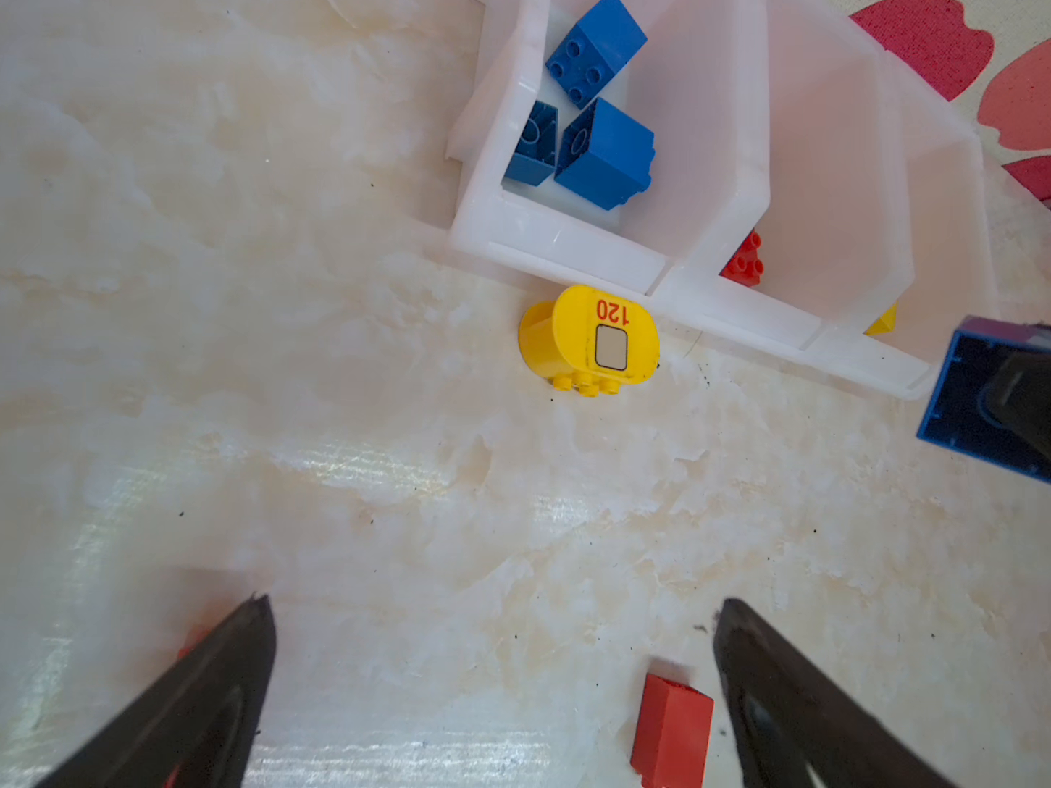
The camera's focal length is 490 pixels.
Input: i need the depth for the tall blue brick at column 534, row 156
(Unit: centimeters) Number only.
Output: 24.6
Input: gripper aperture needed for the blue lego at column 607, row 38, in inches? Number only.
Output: 1.2
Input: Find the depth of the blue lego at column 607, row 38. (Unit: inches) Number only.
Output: 10.1
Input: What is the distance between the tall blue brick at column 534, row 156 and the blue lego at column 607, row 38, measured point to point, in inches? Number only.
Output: 2.9
